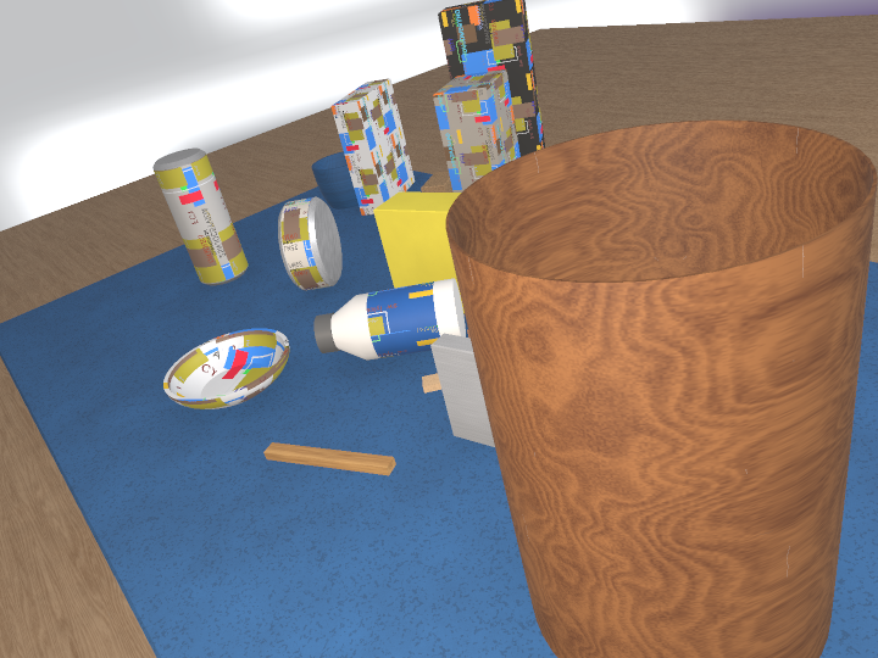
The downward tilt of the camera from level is 29°.
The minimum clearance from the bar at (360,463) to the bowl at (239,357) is 0.05 metres.
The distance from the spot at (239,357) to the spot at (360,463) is 0.19 metres.
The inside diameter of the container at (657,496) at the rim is 0.13 metres.
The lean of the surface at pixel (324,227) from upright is 0°.
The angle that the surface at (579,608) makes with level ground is 89°.
